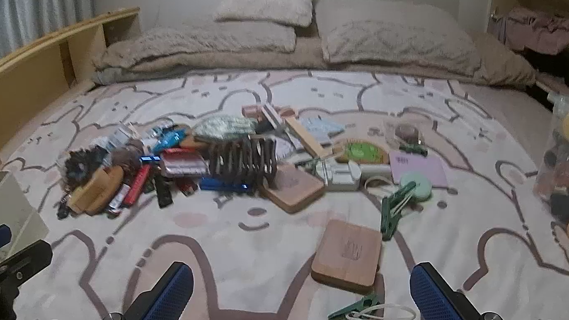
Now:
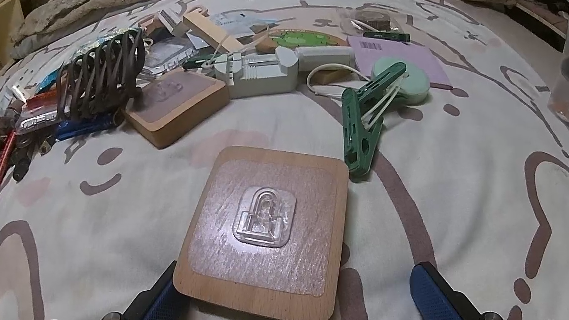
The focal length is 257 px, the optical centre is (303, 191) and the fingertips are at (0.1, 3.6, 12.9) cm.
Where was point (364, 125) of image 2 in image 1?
[391, 215]
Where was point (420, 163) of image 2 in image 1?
[415, 234]
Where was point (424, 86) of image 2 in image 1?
[428, 191]
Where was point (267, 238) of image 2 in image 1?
[351, 256]
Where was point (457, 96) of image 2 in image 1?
[449, 194]
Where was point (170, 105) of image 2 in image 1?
[295, 192]
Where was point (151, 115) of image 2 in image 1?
[285, 195]
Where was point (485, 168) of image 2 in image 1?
[451, 237]
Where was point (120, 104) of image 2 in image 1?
[257, 181]
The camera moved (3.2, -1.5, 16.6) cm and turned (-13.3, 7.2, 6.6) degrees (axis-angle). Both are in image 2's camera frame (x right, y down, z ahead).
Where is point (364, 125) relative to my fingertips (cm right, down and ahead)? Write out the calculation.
Same point in image 1: (391, 215)
Lens distortion: too large to triangulate
Estimated depth ≈ 13.9 cm
Right of the camera ≈ 3.4 cm
Down from the camera ≈ -3.8 cm
From the fingertips = (right, down, depth) - fingertips = (3.4, -3.8, 13.9) - (0.1, 3.6, 12.9) = (3.3, -7.4, 1.0) cm
Is that point where the fingertips would close? no
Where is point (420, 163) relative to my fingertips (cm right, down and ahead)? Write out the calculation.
Same point in image 1: (415, 234)
Lens distortion: too large to triangulate
Estimated depth ≈ 13.5 cm
Right of the camera ≈ 6.6 cm
Down from the camera ≈ -1.6 cm
From the fingertips = (right, down, depth) - fingertips = (6.6, -1.6, 13.5) - (0.1, 3.6, 12.9) = (6.5, -5.2, 0.6) cm
Is that point where the fingertips would close? no
